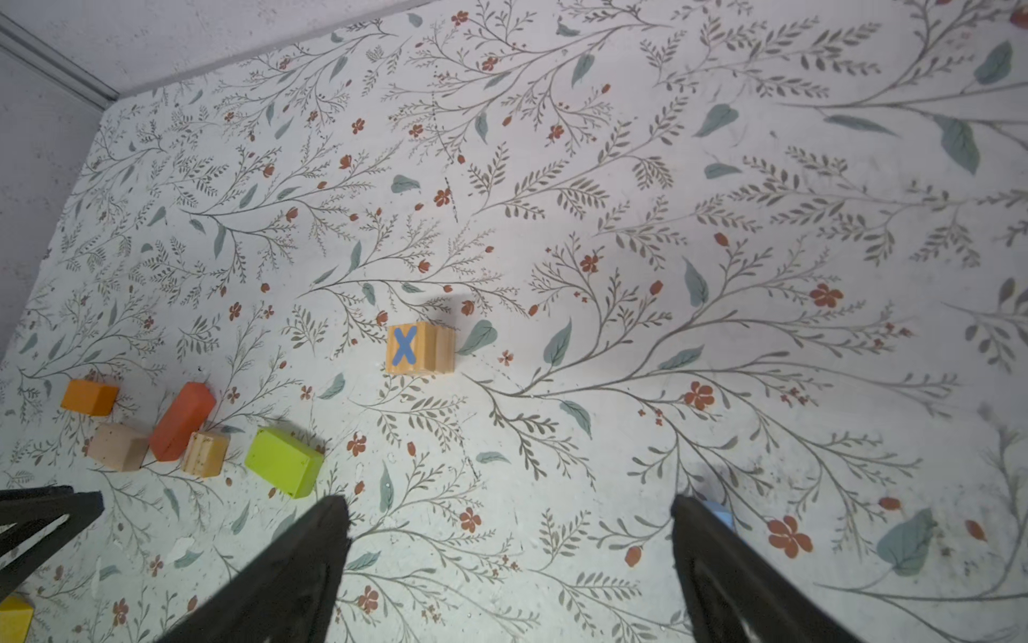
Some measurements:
[INFO] the lettered cube at column 419, row 344 width (real): 31 mm
[INFO] the lettered cube at column 419, row 344 length: 47 mm
[INFO] estimated depth of the lettered cube at column 419, row 344: 232 mm
